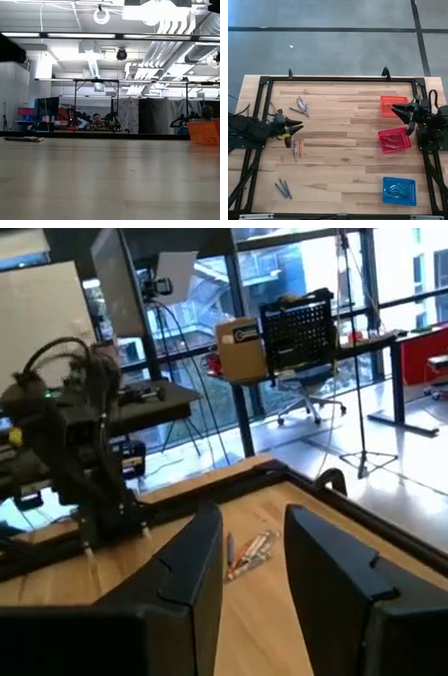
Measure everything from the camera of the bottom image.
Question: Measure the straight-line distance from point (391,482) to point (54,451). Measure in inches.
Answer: 97.5

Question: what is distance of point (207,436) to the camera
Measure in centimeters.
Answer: 379.1

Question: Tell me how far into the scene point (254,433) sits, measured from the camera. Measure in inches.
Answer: 157.2

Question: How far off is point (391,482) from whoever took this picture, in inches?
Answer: 103.0

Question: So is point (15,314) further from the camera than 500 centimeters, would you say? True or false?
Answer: False

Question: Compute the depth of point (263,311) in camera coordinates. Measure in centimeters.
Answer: 234.3

